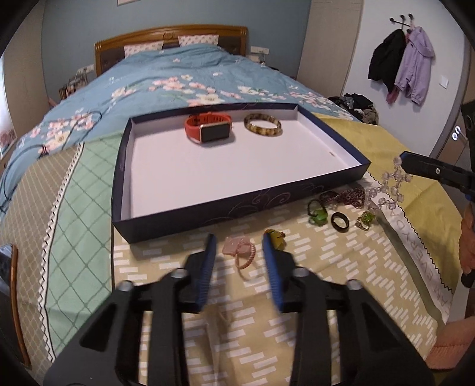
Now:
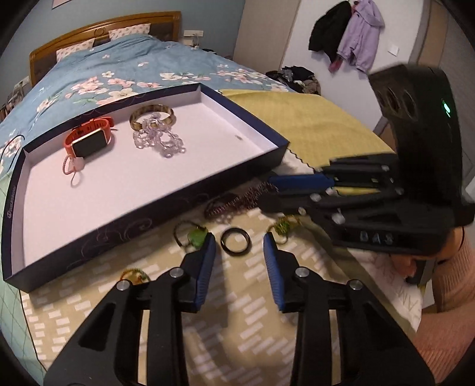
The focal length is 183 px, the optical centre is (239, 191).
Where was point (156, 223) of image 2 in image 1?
[289, 200]
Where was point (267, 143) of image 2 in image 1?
[352, 161]
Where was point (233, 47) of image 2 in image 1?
[297, 69]
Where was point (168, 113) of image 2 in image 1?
[275, 123]
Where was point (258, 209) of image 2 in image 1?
[351, 205]
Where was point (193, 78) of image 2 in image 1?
[269, 96]
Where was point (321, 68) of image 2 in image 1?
[380, 98]
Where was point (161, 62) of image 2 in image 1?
[235, 75]
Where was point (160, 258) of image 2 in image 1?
[290, 225]
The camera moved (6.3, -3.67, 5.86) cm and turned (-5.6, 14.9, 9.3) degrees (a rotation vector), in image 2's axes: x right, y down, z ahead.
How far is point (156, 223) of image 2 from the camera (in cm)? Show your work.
Match in image 1: (289, 200)
Lens distortion: too large to triangulate
Depth ≈ 12.3 cm
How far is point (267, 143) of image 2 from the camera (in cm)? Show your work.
Match in image 1: (352, 161)
Lens distortion: too large to triangulate
Depth ≈ 20.2 cm
